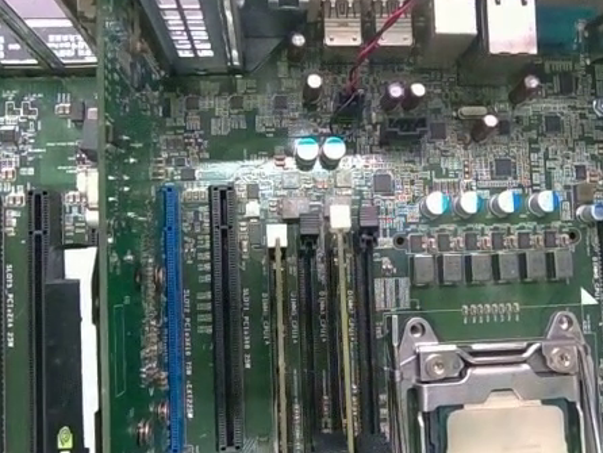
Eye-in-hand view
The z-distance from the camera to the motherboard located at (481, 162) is 19.9 cm.
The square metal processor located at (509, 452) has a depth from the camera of 18.1 cm.
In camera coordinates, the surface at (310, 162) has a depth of 19.1 cm.
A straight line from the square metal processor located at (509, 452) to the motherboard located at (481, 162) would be 10.4 cm long.
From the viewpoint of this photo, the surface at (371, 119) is 19.9 cm away.
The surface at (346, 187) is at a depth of 19.6 cm.
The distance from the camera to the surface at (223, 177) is 19.4 cm.
